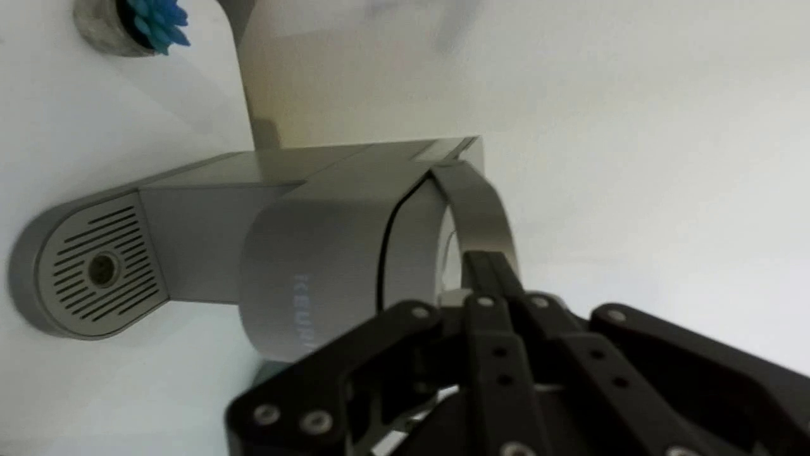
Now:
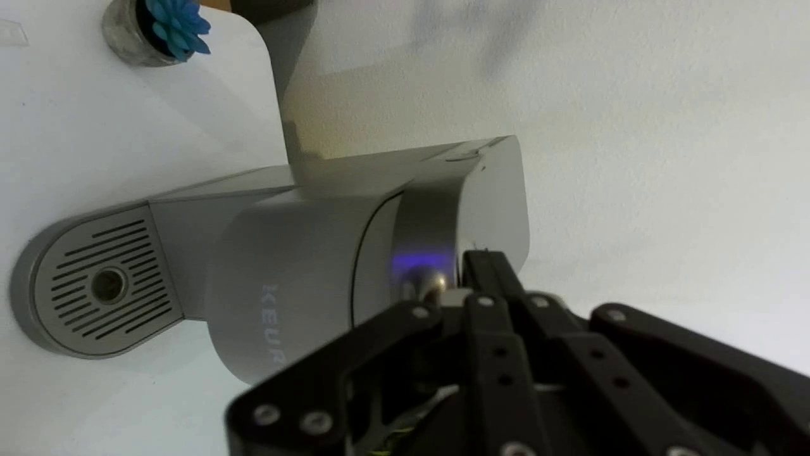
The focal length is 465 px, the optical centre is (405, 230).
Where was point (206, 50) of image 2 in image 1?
[186, 42]
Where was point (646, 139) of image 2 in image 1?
[582, 120]
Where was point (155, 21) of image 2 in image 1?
[137, 15]
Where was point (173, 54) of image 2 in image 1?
[154, 47]
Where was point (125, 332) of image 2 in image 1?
[118, 313]
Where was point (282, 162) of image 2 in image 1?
[250, 142]
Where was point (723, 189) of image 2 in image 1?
[643, 167]
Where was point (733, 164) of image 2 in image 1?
[652, 145]
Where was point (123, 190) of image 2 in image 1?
[106, 178]
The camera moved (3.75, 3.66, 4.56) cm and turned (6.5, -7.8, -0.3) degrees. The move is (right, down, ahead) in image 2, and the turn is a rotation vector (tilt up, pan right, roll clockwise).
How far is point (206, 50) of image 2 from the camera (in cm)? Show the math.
Same point in image 1: (186, 42)
Lens distortion: small
Corrected for the turn = (186, 42) rotated by (-6.5, 7.8, 0.3) degrees = (266, 108)
Shift in x = 266 - 206 = 60 px
Pixels from centre = 266 - 405 = -139 px
Depth = (focal length * move right - pixels from centre * move ahead) / shift = (465 * 3.75 - (-139) * 4.56) / 60 = (1743.75 - (-633.84)) / 60 = 2377.59 / 60 = 39.6 cm
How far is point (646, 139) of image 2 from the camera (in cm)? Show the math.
Same point in image 1: (582, 120)
Lens distortion: small
Corrected for the turn = (582, 120) rotated by (-6.5, 7.8, 0.3) degrees = (655, 170)
Shift in y = 170 - 139 = 31 px
Pixels from centre = 170 - 230 = -60 px
Depth = (focal length * move down - pixels from centre * move ahead) / shift = (465 * 3.66 - (-60) * 4.56) / 31 = (1701.9 - (-273.6)) / 31 = 1975.5 / 31 = 63.7 cm
